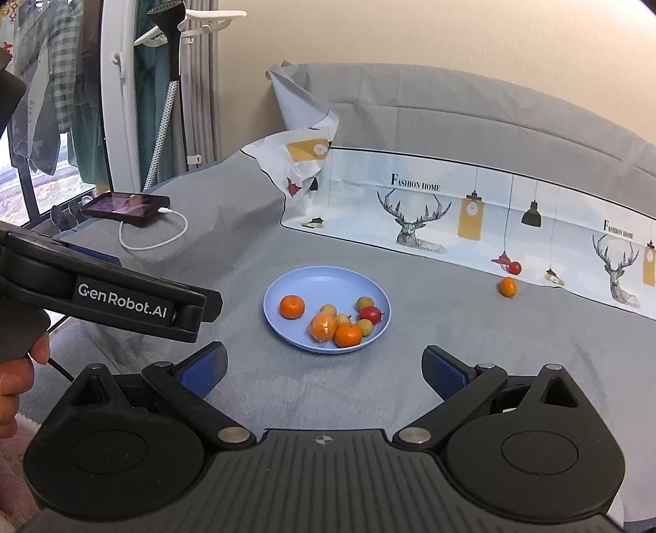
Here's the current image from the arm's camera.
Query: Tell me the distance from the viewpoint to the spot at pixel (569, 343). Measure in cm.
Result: Maybe 40.9 cm.
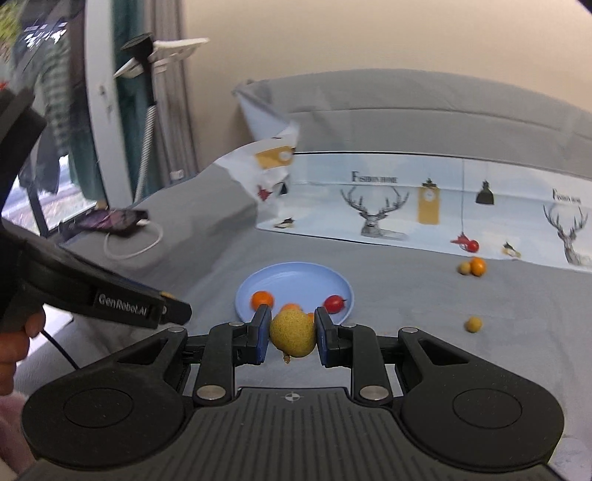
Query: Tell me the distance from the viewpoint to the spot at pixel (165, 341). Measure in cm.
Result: Maybe 8.2 cm.
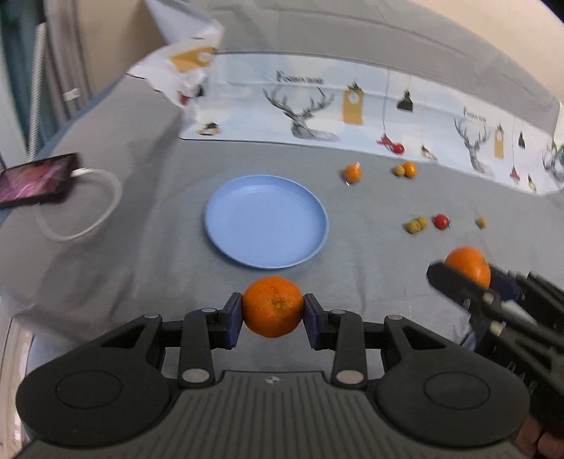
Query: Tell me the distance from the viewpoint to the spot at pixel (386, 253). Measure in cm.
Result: Maybe 41.6 cm.
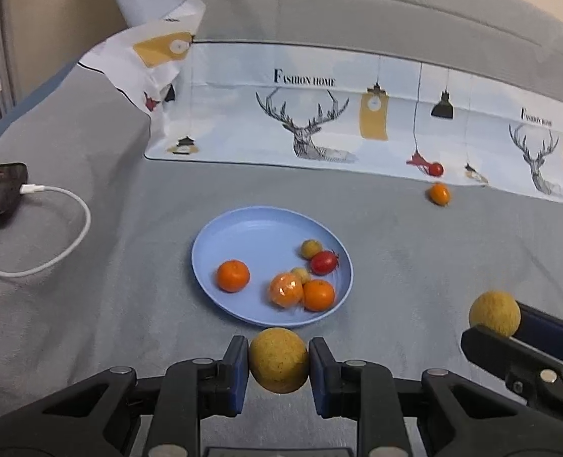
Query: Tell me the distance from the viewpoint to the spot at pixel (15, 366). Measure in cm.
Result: Maybe 20.5 cm.
